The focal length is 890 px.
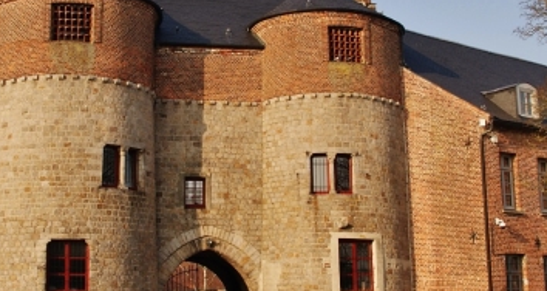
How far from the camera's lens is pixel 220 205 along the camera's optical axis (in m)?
23.0

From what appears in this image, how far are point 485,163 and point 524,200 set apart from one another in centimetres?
206

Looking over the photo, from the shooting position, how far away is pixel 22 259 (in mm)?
20123

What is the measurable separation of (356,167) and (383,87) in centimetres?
245

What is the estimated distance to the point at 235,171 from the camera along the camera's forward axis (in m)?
23.3

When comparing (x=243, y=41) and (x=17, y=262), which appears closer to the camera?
(x=17, y=262)

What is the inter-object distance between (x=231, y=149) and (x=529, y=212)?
9178mm

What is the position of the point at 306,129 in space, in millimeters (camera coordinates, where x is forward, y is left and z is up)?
(22829, -841, 418)

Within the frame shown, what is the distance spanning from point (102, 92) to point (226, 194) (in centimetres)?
432

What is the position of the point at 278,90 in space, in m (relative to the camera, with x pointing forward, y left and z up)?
(23.32, -0.13, 1.44)

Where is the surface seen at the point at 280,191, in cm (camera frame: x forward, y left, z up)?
(2286, -17, -116)

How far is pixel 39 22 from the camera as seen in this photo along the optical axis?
2117 cm

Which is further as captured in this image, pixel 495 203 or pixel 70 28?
pixel 495 203

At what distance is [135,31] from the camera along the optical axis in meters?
22.0

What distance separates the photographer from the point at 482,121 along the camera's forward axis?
2465cm

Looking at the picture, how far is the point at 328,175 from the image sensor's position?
74.2ft

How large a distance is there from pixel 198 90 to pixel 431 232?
23.6 ft

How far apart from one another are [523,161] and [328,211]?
24.3ft

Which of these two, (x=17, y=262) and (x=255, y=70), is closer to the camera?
(x=17, y=262)

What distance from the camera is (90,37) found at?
21.3 meters

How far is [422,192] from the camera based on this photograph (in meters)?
23.9
